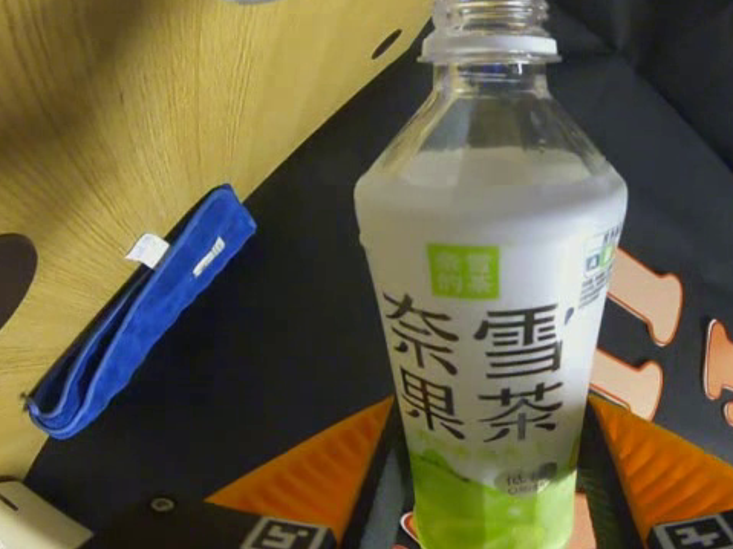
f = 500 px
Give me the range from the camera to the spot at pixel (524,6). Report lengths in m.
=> Maybe 0.076 m.
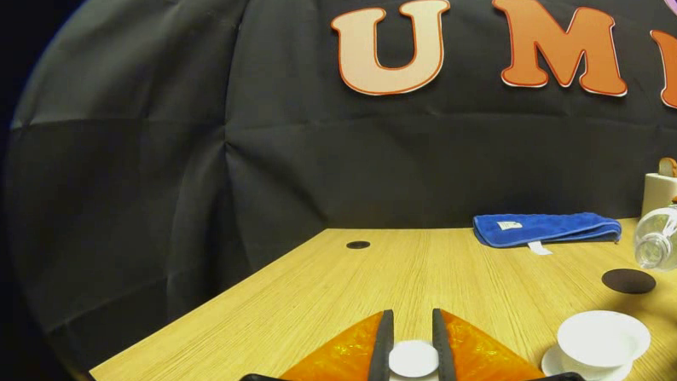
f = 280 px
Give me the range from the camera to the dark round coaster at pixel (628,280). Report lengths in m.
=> Maybe 0.208 m.
